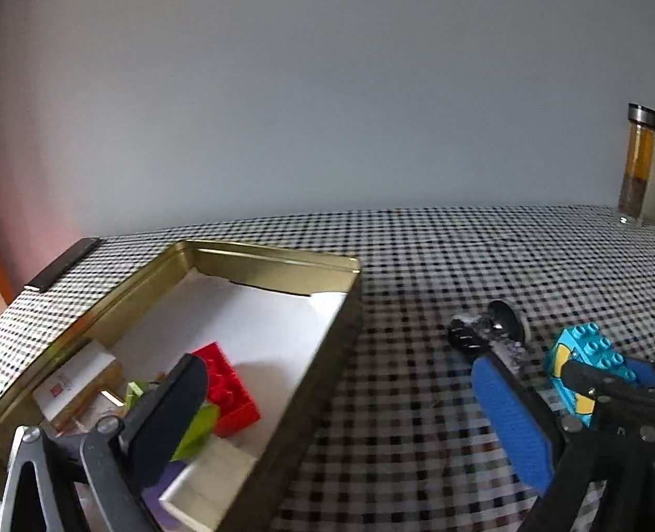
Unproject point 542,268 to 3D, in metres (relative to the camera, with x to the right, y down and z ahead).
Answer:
(0.231, 0.003, 0.287)

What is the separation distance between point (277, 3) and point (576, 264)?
49.6 centimetres

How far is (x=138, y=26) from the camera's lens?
1.032 ft

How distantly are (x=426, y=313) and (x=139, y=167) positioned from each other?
1.555 feet

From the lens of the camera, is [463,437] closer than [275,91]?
Yes

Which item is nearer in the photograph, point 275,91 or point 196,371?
point 196,371

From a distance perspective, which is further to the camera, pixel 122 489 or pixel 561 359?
pixel 561 359

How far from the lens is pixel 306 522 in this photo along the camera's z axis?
4.78 inches

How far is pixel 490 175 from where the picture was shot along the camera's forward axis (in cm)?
42.2

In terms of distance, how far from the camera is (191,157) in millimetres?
430

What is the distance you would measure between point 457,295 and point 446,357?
0.255ft

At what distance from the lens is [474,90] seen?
35.9 cm

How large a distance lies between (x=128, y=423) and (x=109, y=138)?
20.94 inches

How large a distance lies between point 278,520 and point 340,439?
61 millimetres

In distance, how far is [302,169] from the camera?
437 millimetres

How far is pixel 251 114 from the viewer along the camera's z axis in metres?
0.397

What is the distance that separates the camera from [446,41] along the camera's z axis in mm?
327

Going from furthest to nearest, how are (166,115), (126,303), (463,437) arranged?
(166,115) > (126,303) > (463,437)

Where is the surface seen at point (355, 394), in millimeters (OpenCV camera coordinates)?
(18, 83, 192)

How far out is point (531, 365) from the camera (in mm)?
187

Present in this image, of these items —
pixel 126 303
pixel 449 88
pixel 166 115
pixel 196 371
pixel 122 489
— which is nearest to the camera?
pixel 122 489

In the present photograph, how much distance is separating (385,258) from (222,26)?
0.382m

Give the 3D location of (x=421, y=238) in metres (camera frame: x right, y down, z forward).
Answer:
(0.111, -0.032, 0.364)
